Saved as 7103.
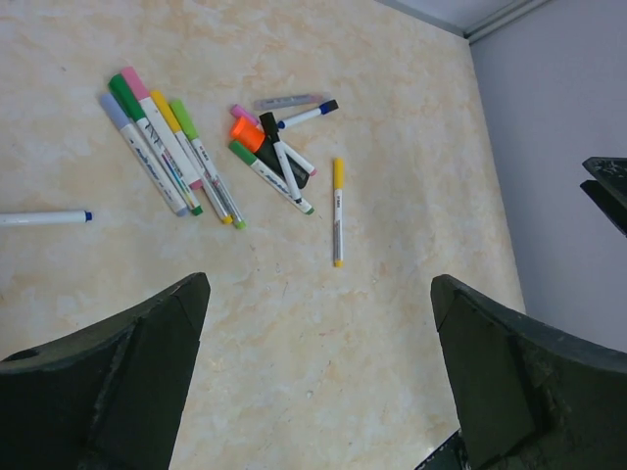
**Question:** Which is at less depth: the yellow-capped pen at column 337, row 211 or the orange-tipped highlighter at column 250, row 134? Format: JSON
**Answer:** {"answer": "orange-tipped highlighter"}

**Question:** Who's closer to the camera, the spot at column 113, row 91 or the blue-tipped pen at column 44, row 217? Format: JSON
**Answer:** {"answer": "blue-tipped pen at column 44, row 217"}

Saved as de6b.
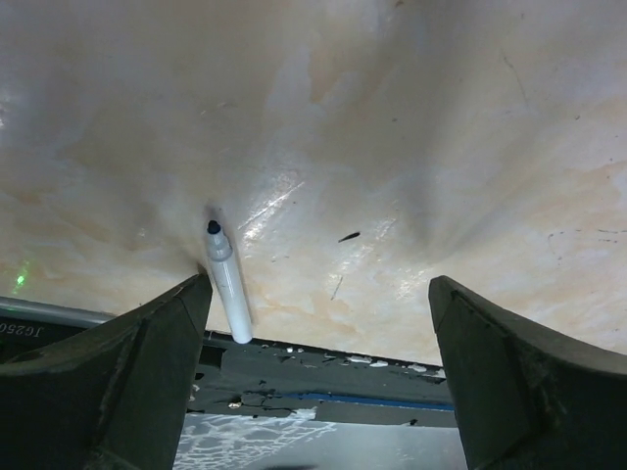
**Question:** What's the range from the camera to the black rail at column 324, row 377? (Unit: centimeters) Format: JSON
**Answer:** {"answer_cm": 25.2}

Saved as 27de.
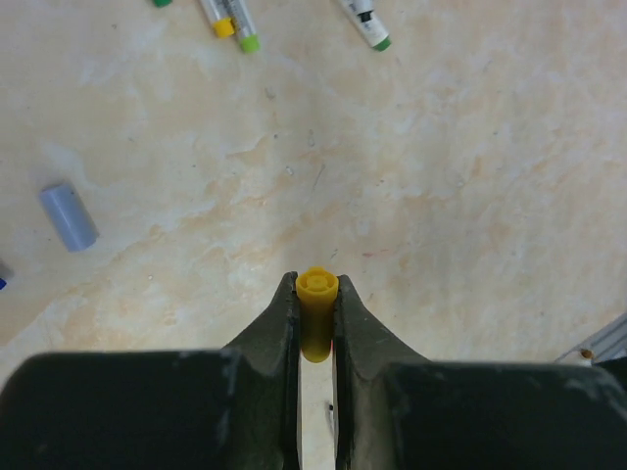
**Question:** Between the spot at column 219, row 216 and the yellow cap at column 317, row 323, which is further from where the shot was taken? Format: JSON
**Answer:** {"answer": "spot at column 219, row 216"}

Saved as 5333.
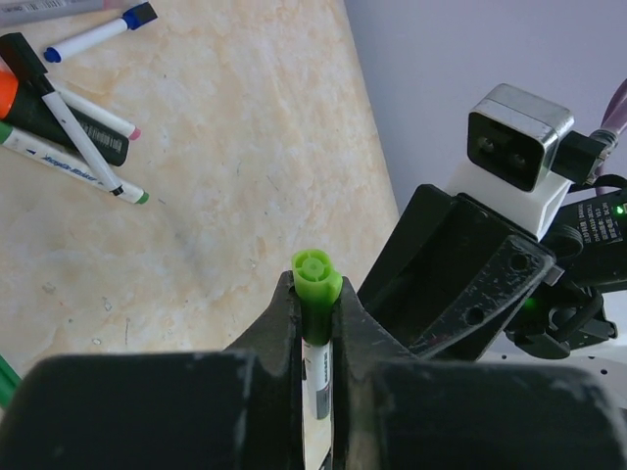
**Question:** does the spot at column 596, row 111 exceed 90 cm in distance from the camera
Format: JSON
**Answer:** {"answer": false}

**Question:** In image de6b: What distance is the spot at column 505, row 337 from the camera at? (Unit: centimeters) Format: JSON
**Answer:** {"answer_cm": 8.7}

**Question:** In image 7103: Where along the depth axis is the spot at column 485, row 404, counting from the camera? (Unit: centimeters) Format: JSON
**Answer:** {"answer_cm": 10.1}

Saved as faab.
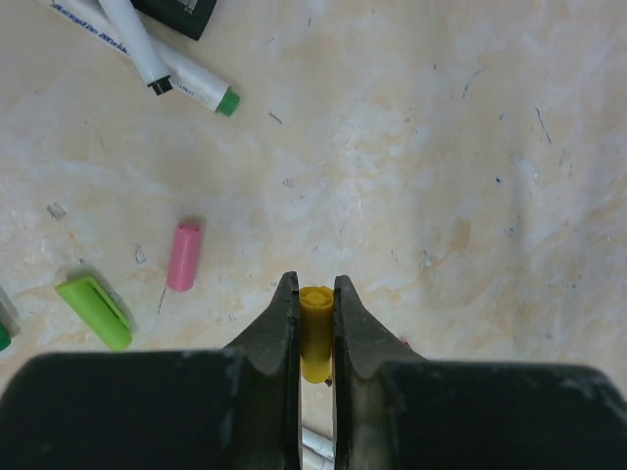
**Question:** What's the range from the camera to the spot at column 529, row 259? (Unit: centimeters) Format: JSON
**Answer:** {"answer_cm": 24.5}

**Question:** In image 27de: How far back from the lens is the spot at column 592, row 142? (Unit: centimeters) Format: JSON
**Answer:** {"answer_cm": 45.4}

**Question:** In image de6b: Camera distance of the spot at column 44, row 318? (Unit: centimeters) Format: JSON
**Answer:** {"answer_cm": 16.5}

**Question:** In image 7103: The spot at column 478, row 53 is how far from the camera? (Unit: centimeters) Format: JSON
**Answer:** {"answer_cm": 86.7}

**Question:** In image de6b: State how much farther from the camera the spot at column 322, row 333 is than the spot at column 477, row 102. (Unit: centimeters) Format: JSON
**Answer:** {"answer_cm": 10.4}

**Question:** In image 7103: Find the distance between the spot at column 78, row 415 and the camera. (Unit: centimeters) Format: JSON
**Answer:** {"answer_cm": 7.0}

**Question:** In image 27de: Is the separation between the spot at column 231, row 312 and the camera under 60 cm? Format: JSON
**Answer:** {"answer": true}

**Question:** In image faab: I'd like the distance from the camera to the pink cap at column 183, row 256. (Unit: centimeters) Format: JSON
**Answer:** {"answer_cm": 17.9}

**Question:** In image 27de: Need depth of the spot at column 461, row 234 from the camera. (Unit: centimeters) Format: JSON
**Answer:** {"answer_cm": 35.0}

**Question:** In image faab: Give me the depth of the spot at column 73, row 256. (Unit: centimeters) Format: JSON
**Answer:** {"answer_cm": 17.5}

